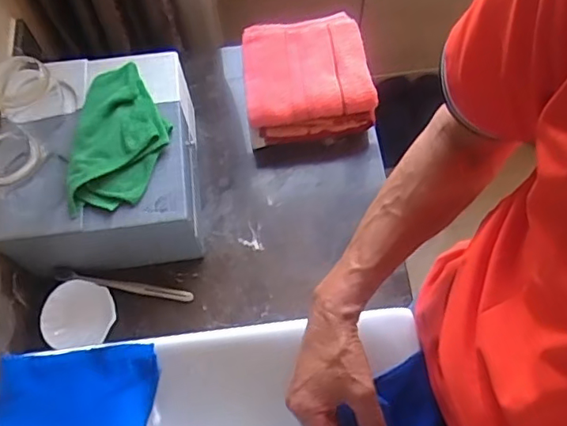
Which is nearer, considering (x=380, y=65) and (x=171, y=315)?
(x=171, y=315)

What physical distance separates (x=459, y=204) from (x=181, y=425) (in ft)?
1.243

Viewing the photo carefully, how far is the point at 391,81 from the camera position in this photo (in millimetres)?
1320

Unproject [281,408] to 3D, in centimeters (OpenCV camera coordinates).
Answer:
(-0.2, 22.4, 63.6)

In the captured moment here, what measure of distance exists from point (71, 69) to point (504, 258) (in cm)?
59.3

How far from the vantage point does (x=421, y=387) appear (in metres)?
0.558

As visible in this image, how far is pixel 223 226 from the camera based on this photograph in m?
0.783

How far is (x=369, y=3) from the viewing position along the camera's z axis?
112.4 centimetres

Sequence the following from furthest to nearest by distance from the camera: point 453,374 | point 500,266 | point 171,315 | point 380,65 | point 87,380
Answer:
point 380,65 > point 171,315 > point 87,380 > point 453,374 > point 500,266

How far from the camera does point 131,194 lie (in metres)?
0.660

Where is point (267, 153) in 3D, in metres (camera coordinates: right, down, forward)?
(-0.023, -0.090, 0.830)

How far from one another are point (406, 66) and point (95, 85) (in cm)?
83.8

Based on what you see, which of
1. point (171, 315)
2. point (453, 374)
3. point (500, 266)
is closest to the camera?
point (500, 266)

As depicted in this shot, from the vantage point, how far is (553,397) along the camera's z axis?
1.069 ft

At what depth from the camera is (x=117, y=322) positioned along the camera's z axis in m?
0.713

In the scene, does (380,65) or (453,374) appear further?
(380,65)

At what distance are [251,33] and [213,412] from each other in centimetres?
52.4

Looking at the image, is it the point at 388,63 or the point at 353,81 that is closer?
the point at 353,81

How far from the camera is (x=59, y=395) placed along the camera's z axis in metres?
0.570

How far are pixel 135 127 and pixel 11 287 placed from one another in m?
0.249

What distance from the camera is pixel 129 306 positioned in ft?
2.371

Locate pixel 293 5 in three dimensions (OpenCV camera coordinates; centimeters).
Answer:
(2.1, -41.7, 111.3)
